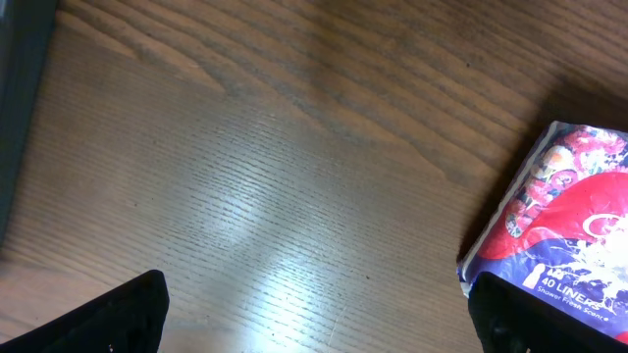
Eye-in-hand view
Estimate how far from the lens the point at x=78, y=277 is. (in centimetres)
24.9cm
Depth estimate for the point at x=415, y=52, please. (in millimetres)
196mm
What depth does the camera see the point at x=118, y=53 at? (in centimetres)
20.1cm
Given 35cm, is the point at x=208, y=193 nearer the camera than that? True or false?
true
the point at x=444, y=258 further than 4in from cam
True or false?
true
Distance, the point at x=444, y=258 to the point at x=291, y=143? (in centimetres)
14.0cm
